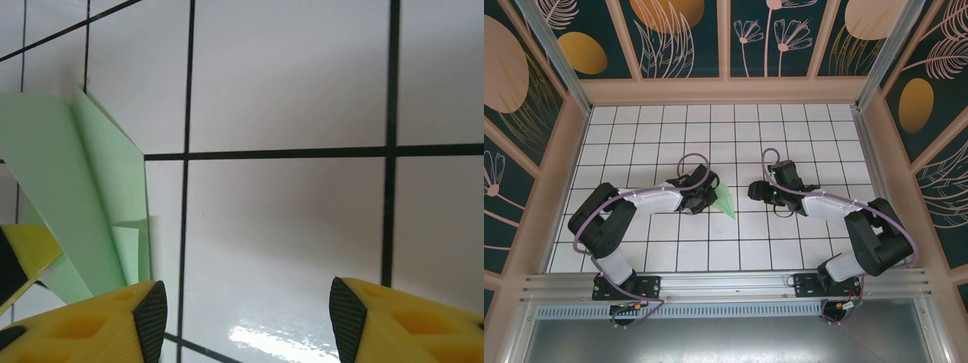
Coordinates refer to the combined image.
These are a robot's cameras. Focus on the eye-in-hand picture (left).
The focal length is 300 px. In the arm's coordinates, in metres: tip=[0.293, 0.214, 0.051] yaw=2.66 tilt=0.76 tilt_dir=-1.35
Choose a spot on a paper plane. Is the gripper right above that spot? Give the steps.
Paper plane: at (75, 196)
Where the gripper would land: (297, 272)
Error right in the picture ≈ -0.139 m
Error up in the picture ≈ 0.038 m
Picture right, in the arm's axes = (cos(yaw), sin(yaw)) = (cos(2.66), sin(2.66)) = (-0.886, 0.463)
Picture up, in the arm's axes = (-sin(yaw), cos(yaw)) = (-0.463, -0.886)
Move = error right · picture right + error up · picture up = -0.139 · (-0.886, 0.463) + 0.038 · (-0.463, -0.886) = (0.106, -0.098) m
Goal = tip + move = (0.293, 0.214) + (0.106, -0.098) = (0.399, 0.116) m
Distance to move = √(0.106² + (-0.098)²) = 0.144 m
Lined up (within 0.02 m)? 0.144 ≥ 0.02, so no
